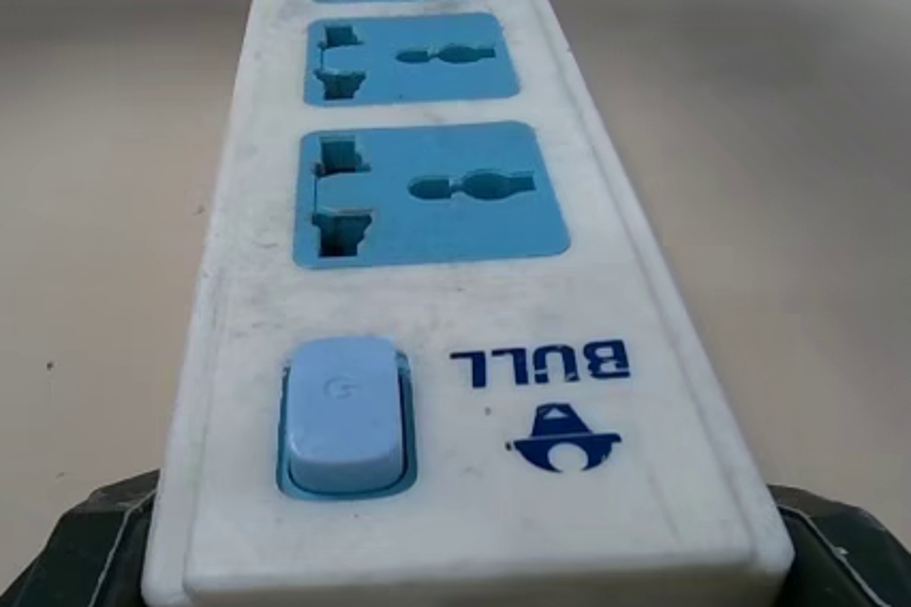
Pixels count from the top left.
required jaw opening for the blue switch (inches): 0.4
the blue switch distance from lens (inches): 3.0
